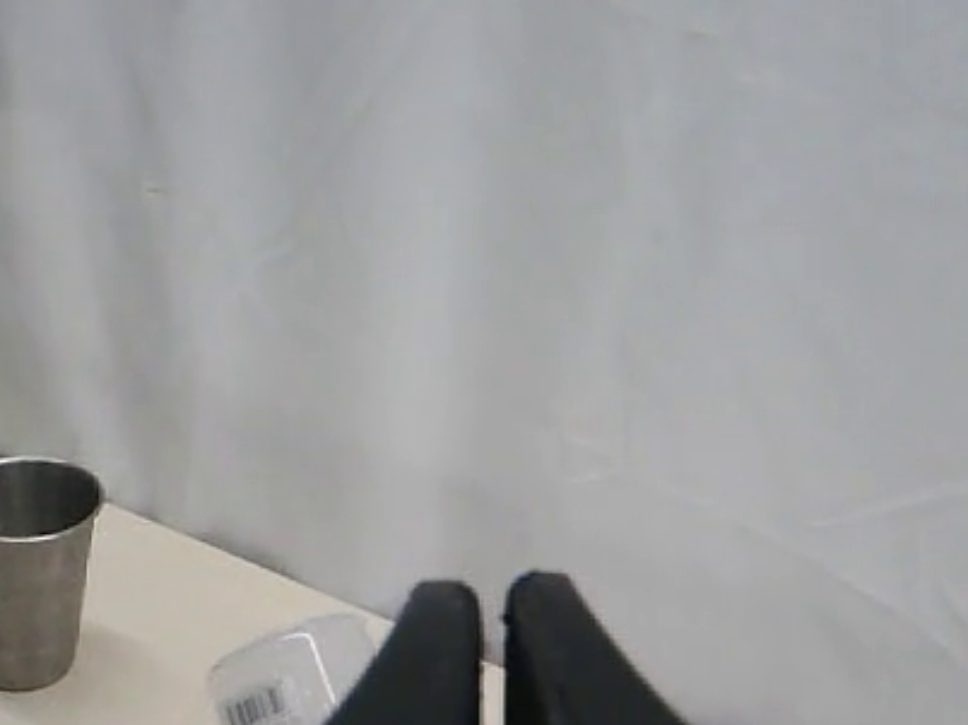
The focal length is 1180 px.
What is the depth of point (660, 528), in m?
0.763
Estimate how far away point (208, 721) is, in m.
0.745
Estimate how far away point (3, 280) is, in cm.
89.3
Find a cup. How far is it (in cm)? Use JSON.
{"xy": [22, 511], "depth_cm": 74.6}
